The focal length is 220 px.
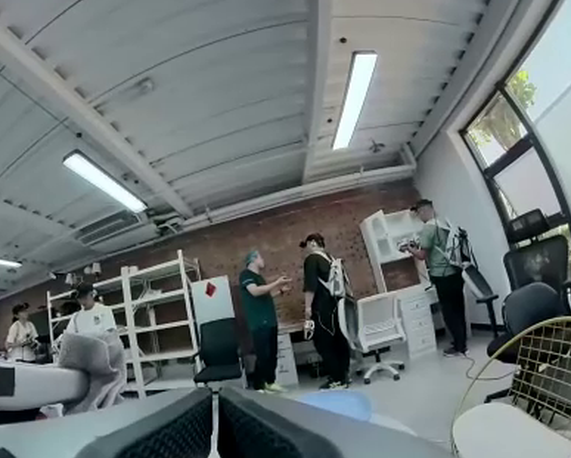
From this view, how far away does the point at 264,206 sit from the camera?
3305 mm

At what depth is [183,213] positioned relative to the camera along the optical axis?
127.24 inches

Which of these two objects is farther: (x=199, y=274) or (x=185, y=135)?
(x=199, y=274)

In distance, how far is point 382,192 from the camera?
3.636 meters

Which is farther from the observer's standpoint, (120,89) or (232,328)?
(232,328)

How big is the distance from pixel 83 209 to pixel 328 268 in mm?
3265

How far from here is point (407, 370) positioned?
2008 millimetres

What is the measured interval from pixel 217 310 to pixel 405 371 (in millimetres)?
2178

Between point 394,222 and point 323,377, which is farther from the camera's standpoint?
point 394,222

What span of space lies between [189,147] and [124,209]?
4.363ft

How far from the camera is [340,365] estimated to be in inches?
79.04

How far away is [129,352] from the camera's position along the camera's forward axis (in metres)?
2.186

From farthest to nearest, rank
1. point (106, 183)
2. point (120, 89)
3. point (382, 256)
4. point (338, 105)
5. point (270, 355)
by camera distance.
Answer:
point (382, 256)
point (338, 105)
point (270, 355)
point (106, 183)
point (120, 89)

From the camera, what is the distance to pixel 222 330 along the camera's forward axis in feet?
7.379

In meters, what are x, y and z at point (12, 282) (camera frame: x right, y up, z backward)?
(-6.545, -0.925, -2.765)

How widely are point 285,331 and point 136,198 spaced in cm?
230.7

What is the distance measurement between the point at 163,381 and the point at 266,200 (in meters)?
2.935

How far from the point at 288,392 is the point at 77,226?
3874 millimetres

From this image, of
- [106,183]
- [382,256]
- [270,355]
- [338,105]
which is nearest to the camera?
[106,183]

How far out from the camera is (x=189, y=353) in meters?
2.241

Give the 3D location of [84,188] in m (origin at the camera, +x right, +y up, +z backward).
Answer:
(-2.360, 0.642, -2.062)

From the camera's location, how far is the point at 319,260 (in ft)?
7.314

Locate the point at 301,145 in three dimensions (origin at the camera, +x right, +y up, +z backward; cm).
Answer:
(22.4, 103.3, -288.5)
